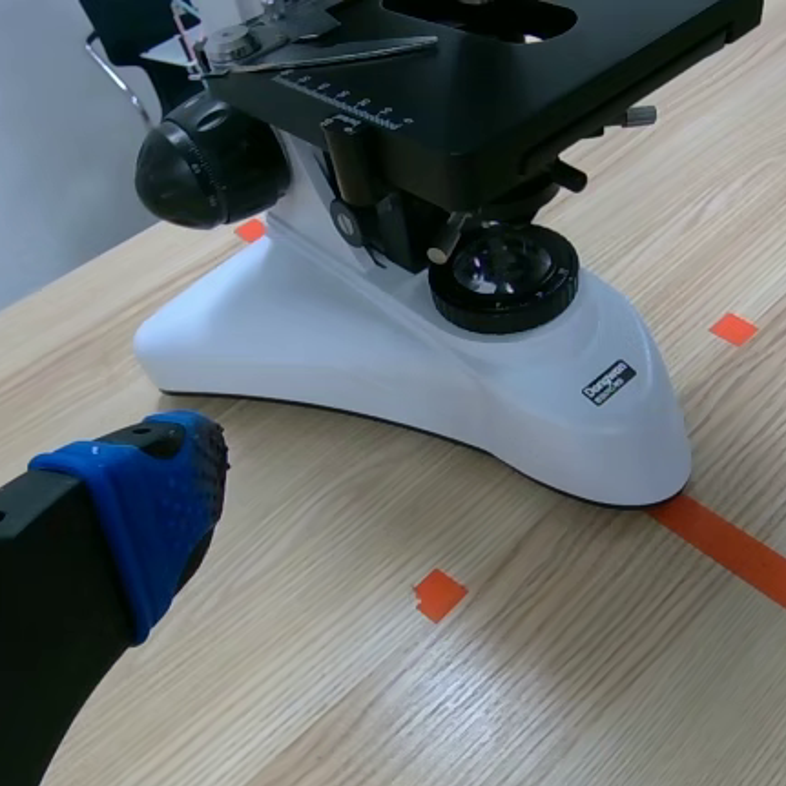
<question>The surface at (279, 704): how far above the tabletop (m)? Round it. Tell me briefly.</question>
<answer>Its height is 0.00 m.</answer>
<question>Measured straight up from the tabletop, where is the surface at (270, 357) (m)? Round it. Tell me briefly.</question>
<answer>Its height is 0.05 m.</answer>
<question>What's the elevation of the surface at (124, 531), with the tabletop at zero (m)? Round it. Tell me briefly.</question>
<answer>Its height is 0.20 m.</answer>
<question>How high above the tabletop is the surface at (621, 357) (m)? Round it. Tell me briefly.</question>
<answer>Its height is 0.06 m.</answer>
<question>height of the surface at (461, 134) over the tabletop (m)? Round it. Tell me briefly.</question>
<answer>Its height is 0.18 m.</answer>
